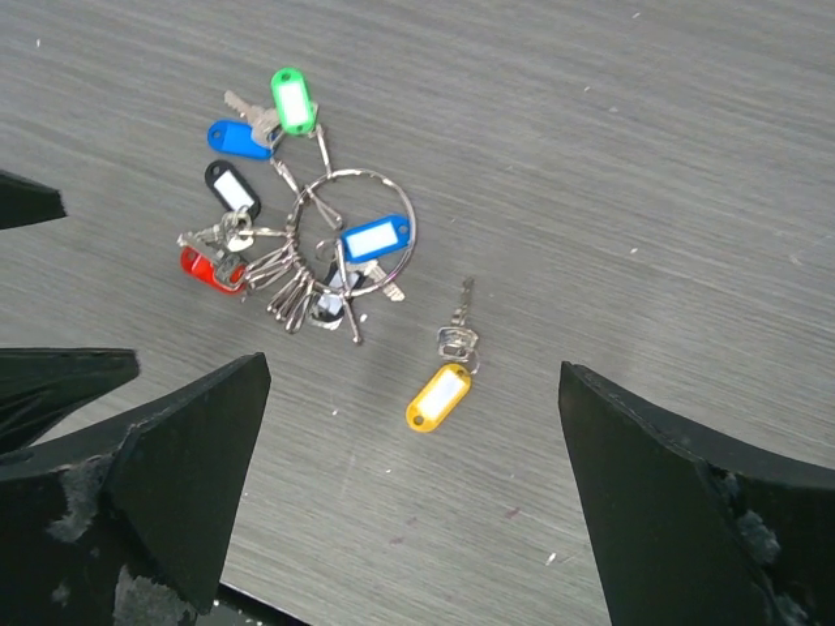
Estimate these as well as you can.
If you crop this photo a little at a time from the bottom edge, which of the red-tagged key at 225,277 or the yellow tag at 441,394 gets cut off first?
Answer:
the yellow tag
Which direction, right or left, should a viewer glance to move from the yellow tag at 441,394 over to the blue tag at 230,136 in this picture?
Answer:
left
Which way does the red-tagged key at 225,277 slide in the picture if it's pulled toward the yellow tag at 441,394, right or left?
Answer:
right
